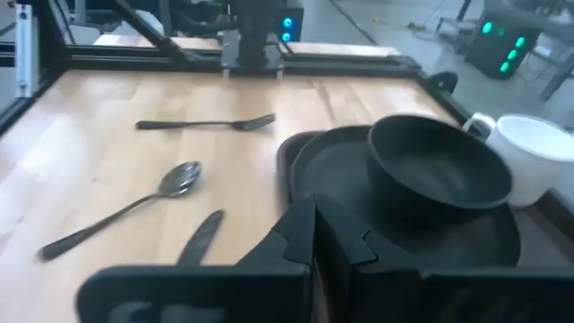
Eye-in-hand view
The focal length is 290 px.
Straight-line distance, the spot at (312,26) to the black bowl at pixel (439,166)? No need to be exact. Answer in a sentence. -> Between the spot at (312,26) and the black bowl at pixel (439,166), the distance is 3.51 metres.
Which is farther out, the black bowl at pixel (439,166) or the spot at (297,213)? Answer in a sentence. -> Given the black bowl at pixel (439,166) and the spot at (297,213), the farther one from the lens is the black bowl at pixel (439,166).
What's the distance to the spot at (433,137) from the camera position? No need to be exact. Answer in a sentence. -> The spot at (433,137) is at a depth of 0.36 metres.
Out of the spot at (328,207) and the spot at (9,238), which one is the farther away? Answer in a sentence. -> Between the spot at (328,207) and the spot at (9,238), the more distant from the lens is the spot at (9,238).
